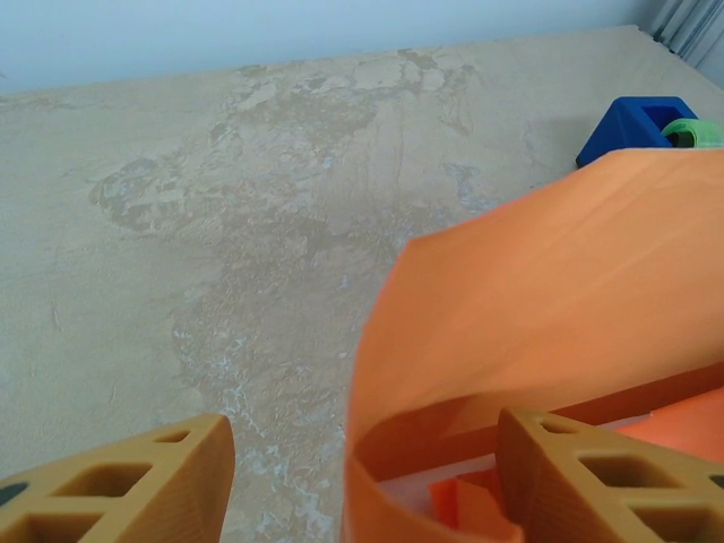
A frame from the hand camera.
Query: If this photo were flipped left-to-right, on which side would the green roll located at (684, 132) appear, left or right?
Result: left
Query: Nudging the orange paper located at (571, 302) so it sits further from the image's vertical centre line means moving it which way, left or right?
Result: right
